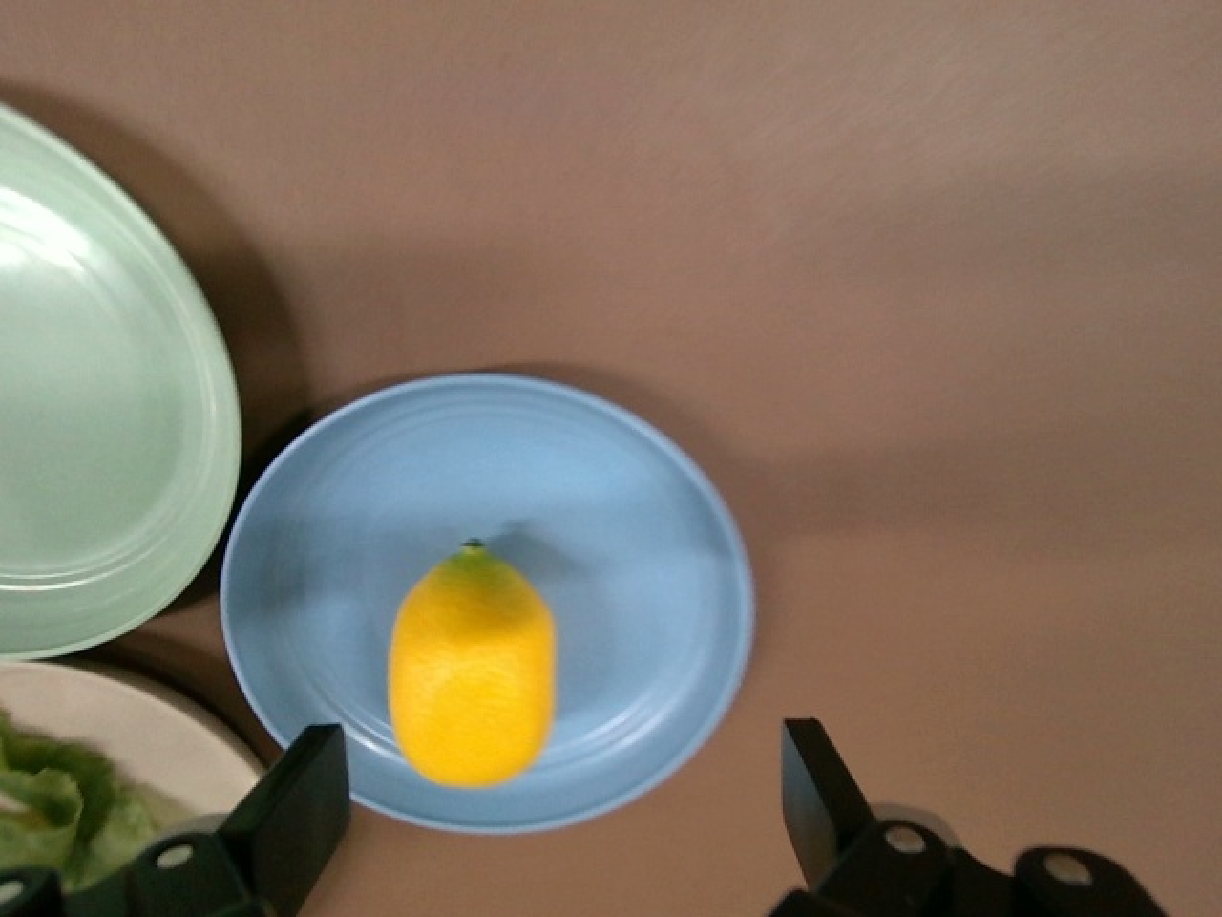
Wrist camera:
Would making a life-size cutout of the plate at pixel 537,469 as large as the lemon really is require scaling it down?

Yes.

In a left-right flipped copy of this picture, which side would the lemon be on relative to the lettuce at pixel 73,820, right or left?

Left.

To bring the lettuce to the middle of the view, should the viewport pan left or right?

Left.

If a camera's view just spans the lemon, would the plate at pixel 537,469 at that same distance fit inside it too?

No.

